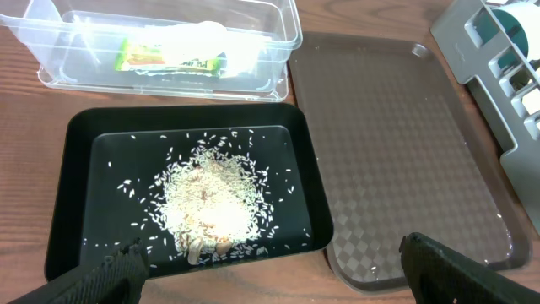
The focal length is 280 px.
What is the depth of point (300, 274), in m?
0.305
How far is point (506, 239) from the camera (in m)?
0.379
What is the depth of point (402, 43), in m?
0.519
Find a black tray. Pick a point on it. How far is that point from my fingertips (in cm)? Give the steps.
Where the fingertips would meet: at (269, 249), depth ≈ 9.5 cm
Black tray: at (115, 136), depth ≈ 33.1 cm
Ahead = object depth − fingertip depth = 33.1 − 9.5 = 23.6 cm
Right of the fingertips ≈ -19.0 cm
Down from the fingertips ≈ -5.3 cm
Total distance = √(ahead² + right² + down²) = √(23.6² + (-19.0)² + (-5.3)²) = 30.8 cm
